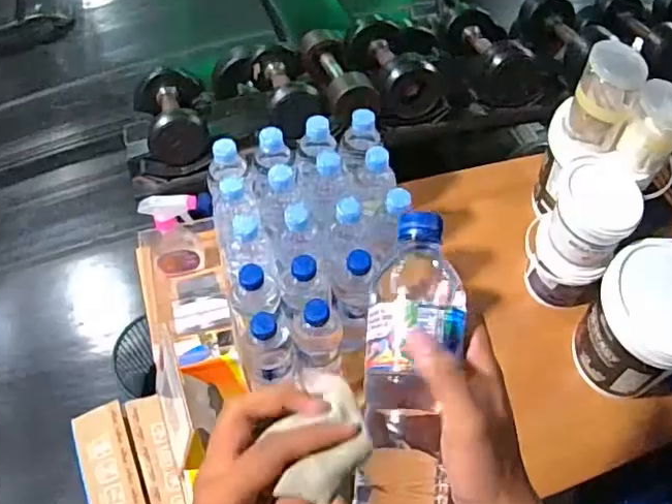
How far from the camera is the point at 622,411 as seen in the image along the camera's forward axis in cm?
88.3

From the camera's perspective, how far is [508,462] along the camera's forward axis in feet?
1.209

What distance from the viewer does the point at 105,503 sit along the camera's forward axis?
1190 mm

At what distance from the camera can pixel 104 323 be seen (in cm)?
190.8

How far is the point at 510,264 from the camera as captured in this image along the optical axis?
106.0 cm

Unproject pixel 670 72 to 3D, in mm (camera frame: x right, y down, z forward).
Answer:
(739, -403, 1220)

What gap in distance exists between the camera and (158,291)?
0.985 m

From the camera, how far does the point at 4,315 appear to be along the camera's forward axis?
73.85 inches

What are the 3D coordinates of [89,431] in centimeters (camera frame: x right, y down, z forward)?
(-53.4, 38.6, 126.4)

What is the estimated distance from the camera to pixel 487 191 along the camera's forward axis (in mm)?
1130

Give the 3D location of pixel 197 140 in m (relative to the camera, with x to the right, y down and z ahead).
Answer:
(-0.240, -0.197, 1.085)

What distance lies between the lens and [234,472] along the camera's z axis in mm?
337
